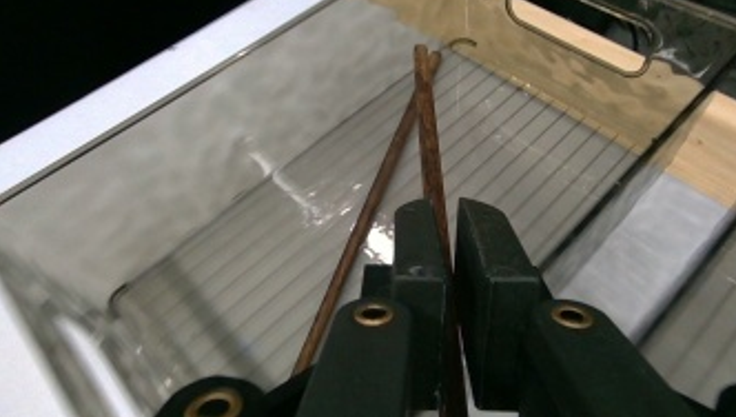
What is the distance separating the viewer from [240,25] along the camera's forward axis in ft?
1.119

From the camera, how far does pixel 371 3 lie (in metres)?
0.242

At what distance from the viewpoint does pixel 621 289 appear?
203mm

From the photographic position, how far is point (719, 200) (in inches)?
8.65

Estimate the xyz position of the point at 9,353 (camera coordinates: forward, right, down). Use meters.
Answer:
(0.228, -0.162, 0.066)

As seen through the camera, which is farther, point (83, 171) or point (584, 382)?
point (83, 171)

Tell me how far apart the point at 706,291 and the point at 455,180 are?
122 mm

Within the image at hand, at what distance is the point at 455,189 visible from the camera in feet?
0.796

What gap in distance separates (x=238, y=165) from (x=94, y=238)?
0.070m

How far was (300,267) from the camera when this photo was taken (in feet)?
0.757

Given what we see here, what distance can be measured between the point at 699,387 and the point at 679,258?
0.183ft

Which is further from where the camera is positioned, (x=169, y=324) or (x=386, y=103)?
(x=386, y=103)

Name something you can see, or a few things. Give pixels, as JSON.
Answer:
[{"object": "chopstick", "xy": [431, 147]}]

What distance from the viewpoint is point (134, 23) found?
1.265 feet

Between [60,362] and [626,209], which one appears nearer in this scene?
[60,362]

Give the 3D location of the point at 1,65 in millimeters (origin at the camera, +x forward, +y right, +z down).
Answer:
(345, -253, -99)

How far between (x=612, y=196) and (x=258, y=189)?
175mm

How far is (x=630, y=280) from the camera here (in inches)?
8.08
